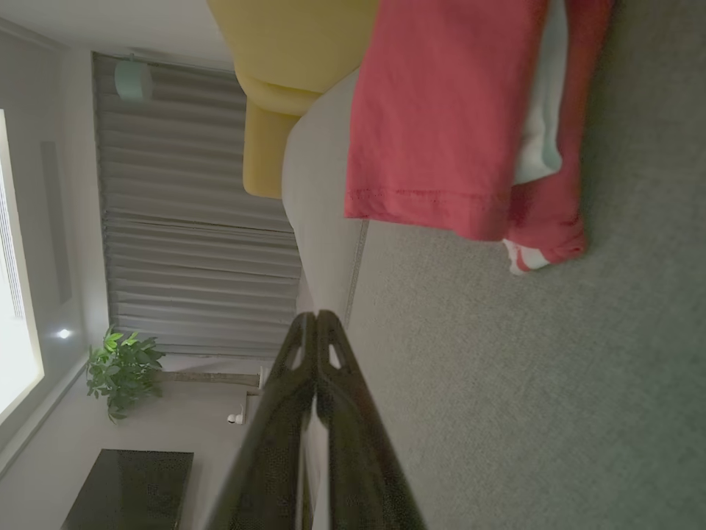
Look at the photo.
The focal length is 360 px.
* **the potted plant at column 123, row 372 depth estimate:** 2.96 m
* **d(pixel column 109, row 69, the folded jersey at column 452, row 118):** 3.96 m
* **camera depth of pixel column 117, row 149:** 3.22 m
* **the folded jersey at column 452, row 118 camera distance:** 0.16 m
